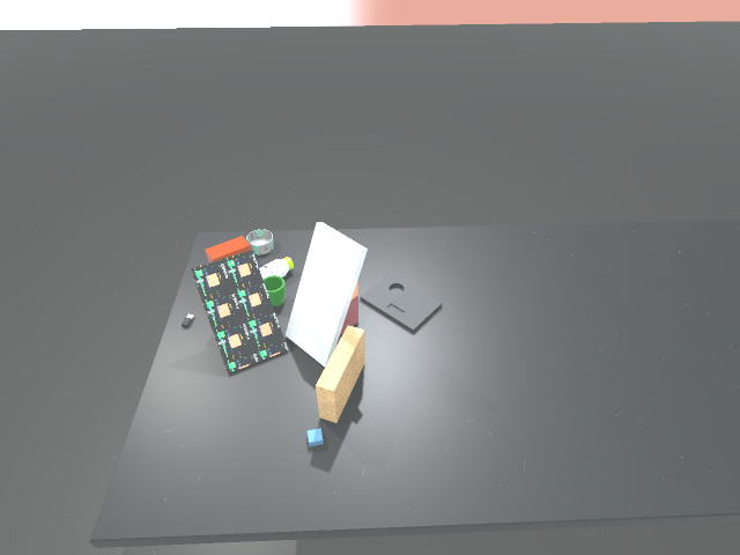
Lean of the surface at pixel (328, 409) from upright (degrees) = 0°
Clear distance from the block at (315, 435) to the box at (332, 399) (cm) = 2.4 cm
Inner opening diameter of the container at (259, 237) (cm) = 6.2 cm
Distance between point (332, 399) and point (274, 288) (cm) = 36.5 cm
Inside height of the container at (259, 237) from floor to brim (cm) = 2.3 cm
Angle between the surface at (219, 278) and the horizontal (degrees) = 44°
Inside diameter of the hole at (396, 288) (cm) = 3.4 cm
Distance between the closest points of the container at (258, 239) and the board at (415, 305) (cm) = 28.1 cm
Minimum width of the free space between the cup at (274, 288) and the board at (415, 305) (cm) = 16.5 cm
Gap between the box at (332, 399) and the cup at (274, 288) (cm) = 21.0 cm
